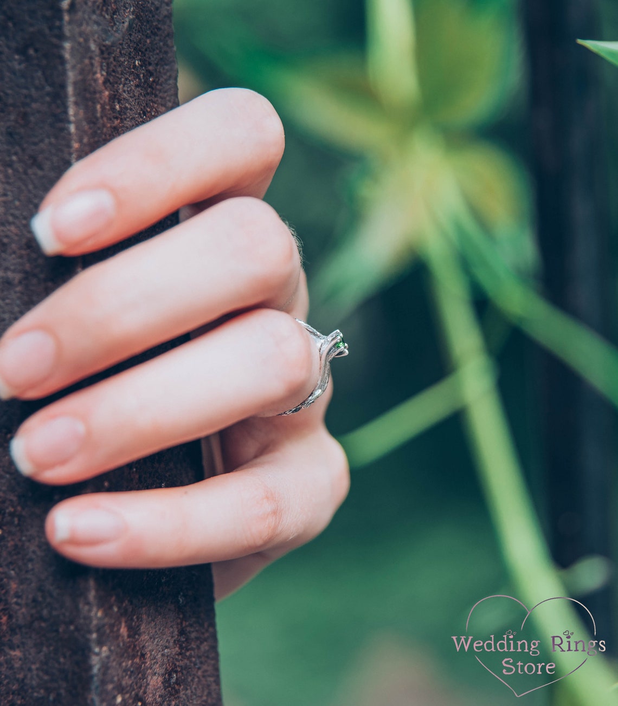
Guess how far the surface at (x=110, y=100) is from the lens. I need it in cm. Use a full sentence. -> Relative to the camera, the surface at (x=110, y=100) sits at a depth of 14.5 centimetres.
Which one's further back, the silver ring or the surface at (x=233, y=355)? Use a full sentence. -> When the silver ring and the surface at (x=233, y=355) are compared by camera distance, the farther is the silver ring.
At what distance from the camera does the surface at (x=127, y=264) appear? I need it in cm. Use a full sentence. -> Along the camera's viewing axis, the surface at (x=127, y=264) is 13.2 centimetres out.
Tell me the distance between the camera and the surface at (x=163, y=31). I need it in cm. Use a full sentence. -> Measured from the camera, the surface at (x=163, y=31) is 16.0 centimetres away.
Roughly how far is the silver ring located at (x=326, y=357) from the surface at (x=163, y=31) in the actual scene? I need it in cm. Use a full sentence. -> The straight-line distance between the silver ring located at (x=326, y=357) and the surface at (x=163, y=31) is 6.6 centimetres.
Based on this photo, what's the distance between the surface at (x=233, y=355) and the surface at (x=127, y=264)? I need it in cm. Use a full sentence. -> A string stretched from the surface at (x=233, y=355) to the surface at (x=127, y=264) would measure 2.1 centimetres.
